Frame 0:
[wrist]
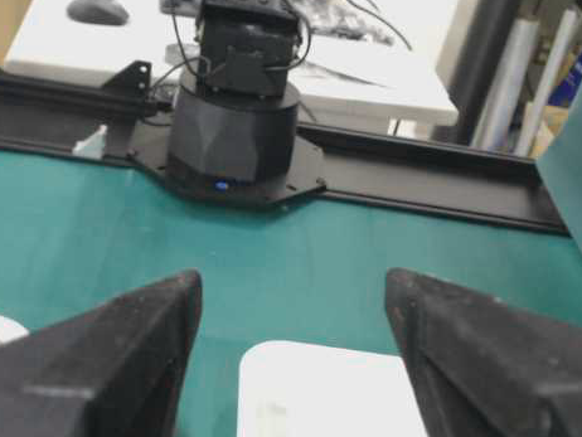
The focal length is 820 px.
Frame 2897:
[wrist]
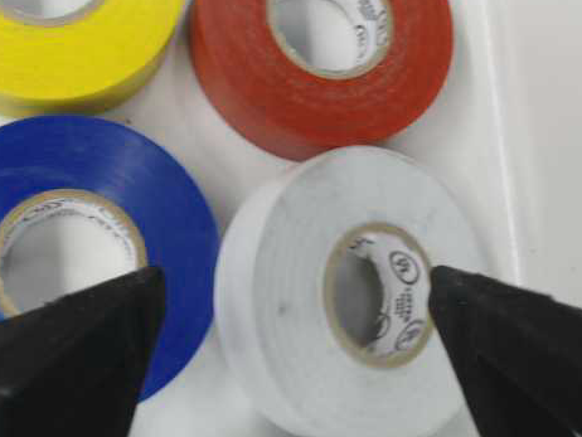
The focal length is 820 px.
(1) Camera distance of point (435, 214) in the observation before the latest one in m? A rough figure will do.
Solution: 0.88 m
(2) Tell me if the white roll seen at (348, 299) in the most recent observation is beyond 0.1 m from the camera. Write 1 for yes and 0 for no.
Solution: 1
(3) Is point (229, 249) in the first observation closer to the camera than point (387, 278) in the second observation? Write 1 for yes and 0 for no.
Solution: 0
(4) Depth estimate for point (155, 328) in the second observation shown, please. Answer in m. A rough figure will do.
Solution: 0.11 m
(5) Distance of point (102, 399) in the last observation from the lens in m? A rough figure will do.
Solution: 0.08 m
